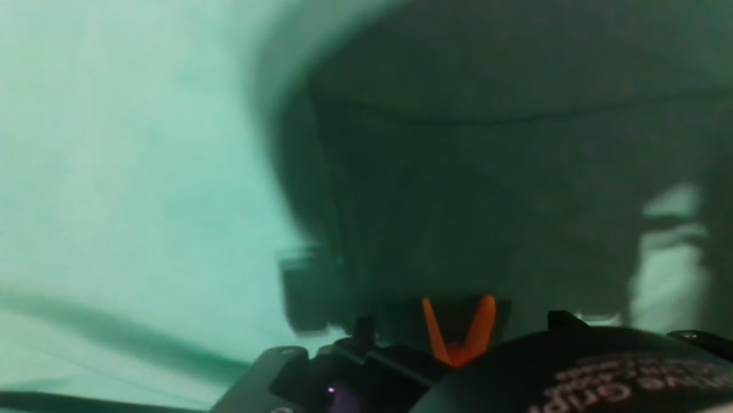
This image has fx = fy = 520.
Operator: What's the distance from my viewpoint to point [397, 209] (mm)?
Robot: 207 mm
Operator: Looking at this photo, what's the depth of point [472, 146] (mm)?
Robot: 200 mm
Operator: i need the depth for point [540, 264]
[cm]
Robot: 21.8 cm
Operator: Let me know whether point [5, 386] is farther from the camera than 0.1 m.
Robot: Yes
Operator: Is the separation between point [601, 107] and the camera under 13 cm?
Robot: No
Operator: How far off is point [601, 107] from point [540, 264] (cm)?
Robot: 6.7 cm
